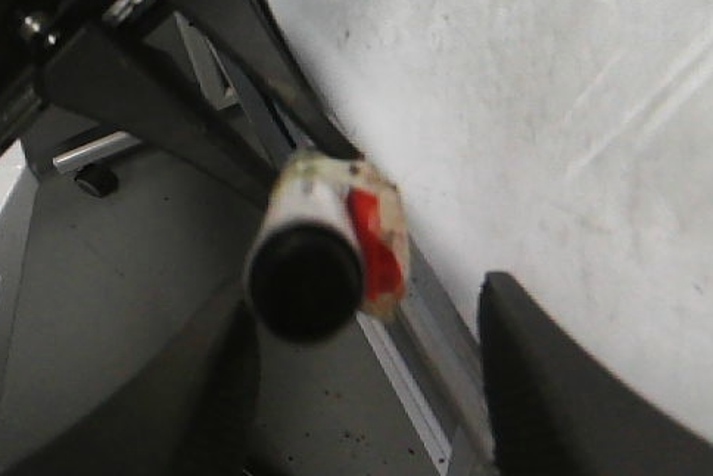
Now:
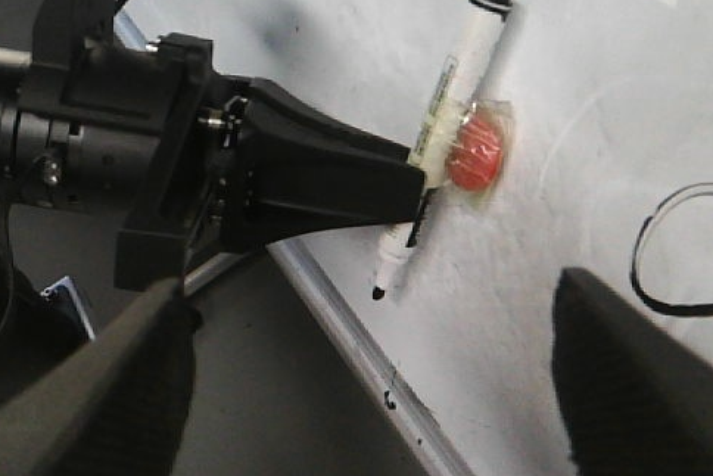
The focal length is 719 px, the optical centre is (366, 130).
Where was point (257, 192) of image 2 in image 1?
moved
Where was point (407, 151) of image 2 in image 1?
moved
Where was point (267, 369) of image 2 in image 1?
[176, 242]
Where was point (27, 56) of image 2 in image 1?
moved
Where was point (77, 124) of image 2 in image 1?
moved
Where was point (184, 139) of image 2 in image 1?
moved
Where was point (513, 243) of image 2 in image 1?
out of view
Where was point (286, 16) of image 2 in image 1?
out of view
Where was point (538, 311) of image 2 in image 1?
[535, 60]
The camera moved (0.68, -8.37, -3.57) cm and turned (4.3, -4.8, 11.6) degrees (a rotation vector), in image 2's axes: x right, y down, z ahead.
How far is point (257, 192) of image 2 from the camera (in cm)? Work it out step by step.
Match in image 1: it moved, so can't triangulate
Depth by eye ≈ 24.8 cm
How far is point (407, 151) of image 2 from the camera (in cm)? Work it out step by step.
Match in image 1: it moved, so can't triangulate
Depth by eye ≈ 27.5 cm
